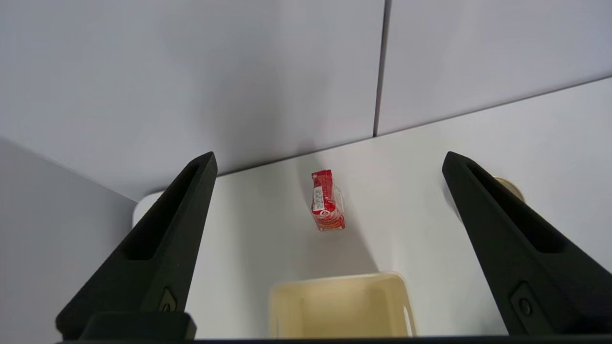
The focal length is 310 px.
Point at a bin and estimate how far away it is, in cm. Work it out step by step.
Pixel: (339, 306)
Endpoints: (269, 306), (410, 304)
Size in pixels = √((410 - 269)² + (306 - 304)²) = 141 px
Real size ≈ 12.3 cm
Depth = focal length · real size / size in pixels = 310 · 12.3 / 141 = 27.0 cm
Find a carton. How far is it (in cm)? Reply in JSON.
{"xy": [326, 200], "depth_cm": 33.5}
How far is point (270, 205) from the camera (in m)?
0.438
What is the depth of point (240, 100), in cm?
33.4
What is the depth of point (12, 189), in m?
0.301
